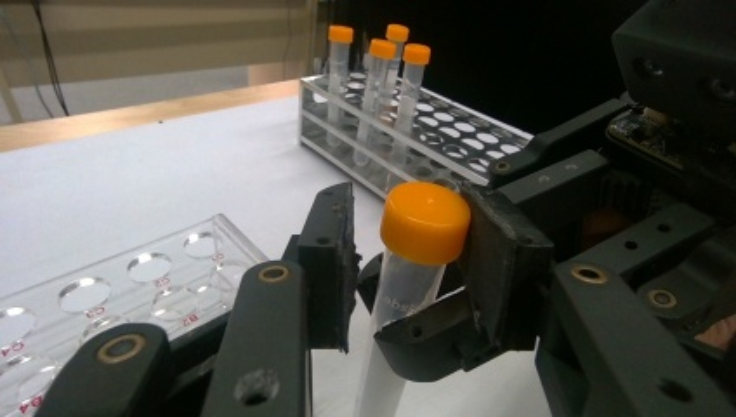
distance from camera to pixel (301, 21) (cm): 168.8
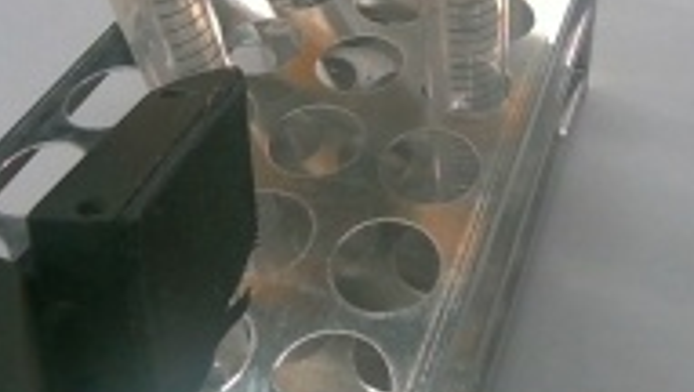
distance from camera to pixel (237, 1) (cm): 18.6
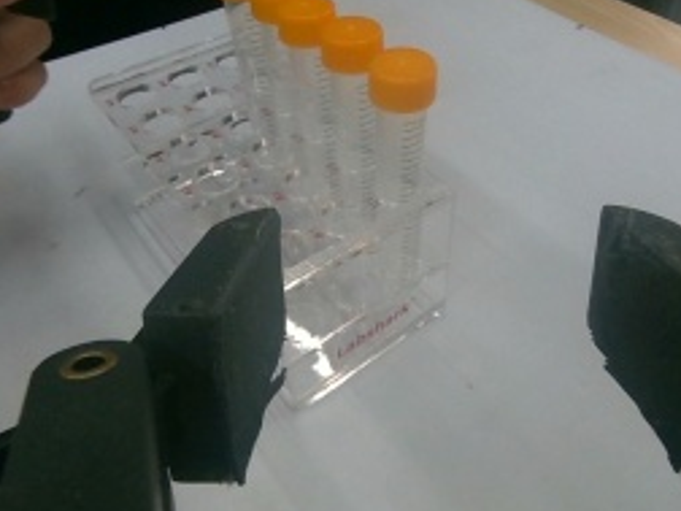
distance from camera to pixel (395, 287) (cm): 22.8
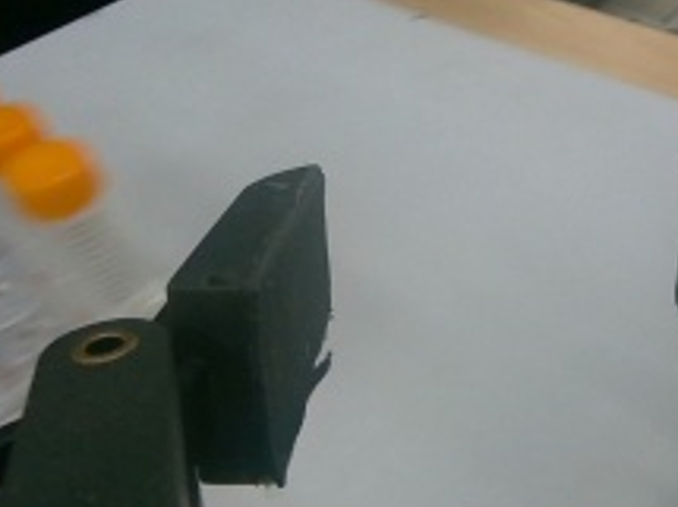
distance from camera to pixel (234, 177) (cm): 36.2
